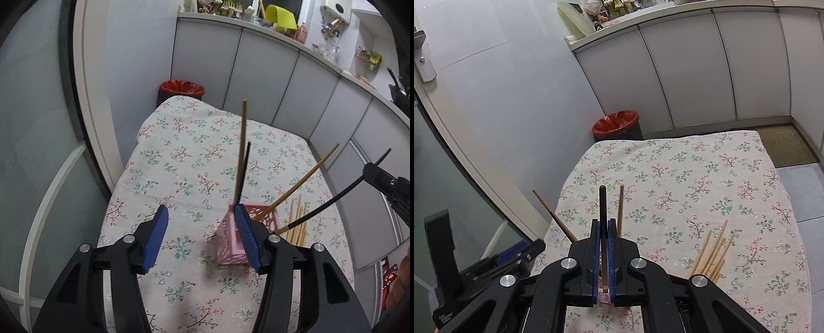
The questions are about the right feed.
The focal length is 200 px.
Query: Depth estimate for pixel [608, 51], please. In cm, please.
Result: 94.7 centimeters
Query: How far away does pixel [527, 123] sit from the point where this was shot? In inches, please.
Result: 26.3 inches
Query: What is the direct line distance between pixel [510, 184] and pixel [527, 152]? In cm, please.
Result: 24.3 centimeters
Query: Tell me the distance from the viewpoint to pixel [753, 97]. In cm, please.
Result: 87.3 centimeters
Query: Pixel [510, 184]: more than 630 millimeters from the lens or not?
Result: no
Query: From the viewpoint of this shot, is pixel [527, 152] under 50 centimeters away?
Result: no
